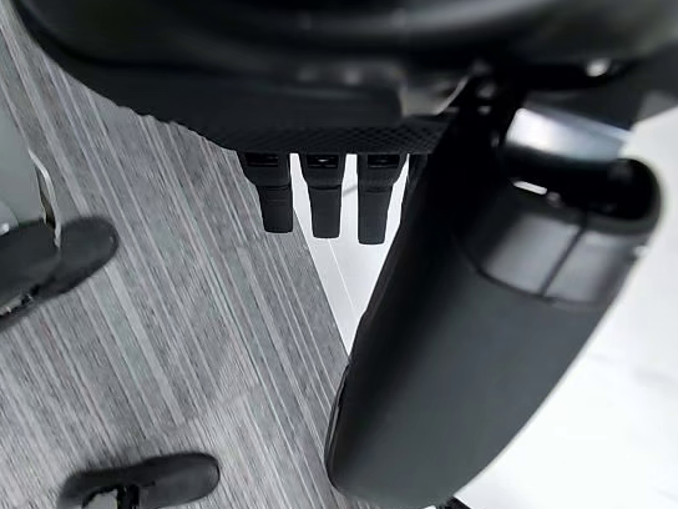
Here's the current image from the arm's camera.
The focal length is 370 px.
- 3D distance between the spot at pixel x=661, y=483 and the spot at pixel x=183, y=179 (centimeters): 59.4
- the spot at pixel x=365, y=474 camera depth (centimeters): 6.4
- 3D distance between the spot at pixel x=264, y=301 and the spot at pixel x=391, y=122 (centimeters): 54.7
